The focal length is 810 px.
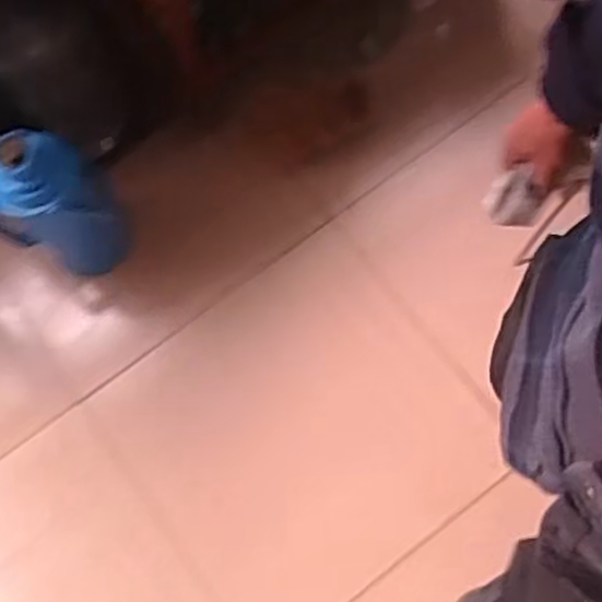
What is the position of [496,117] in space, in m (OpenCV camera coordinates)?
(0.403, -0.375, 1.635)

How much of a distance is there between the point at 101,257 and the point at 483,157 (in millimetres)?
759

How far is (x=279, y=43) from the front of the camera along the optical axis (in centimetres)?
154.7

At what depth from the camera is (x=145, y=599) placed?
137.9cm

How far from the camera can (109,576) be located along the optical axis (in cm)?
140.3

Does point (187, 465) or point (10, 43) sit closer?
point (10, 43)

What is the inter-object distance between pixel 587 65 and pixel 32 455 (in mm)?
1220

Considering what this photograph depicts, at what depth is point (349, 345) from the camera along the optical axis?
152.7 cm

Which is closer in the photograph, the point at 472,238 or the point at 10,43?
the point at 10,43

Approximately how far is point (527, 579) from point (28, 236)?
101.8 centimetres

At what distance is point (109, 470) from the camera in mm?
1461

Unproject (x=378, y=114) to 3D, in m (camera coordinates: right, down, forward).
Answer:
(0.167, -0.394, 1.704)

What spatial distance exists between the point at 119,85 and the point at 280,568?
0.90m

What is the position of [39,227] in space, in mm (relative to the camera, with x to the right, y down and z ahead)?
(-433, -121, 1379)

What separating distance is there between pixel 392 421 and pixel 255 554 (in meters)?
0.34

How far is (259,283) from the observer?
156.9 cm

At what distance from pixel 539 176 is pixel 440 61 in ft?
3.43

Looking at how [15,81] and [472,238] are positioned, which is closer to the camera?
[15,81]

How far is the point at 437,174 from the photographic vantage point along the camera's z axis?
159.0cm

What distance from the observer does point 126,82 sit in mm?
1461

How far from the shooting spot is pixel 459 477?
1408 millimetres
